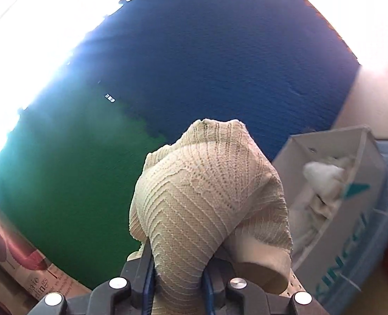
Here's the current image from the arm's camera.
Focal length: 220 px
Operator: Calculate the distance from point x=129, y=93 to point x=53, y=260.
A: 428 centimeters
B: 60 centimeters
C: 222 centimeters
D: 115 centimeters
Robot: B: 60 centimeters
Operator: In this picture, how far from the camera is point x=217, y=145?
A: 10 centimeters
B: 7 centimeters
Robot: A: 10 centimeters
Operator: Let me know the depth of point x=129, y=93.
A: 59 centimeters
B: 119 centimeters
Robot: A: 59 centimeters
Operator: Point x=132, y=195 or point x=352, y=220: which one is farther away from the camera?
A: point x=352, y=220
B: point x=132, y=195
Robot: B: point x=132, y=195
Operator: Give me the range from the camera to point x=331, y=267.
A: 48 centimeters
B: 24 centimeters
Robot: B: 24 centimeters
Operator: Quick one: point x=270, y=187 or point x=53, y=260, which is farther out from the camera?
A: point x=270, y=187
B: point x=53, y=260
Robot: B: point x=53, y=260
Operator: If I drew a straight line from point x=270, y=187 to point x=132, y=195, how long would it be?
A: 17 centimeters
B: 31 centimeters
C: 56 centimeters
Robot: C: 56 centimeters
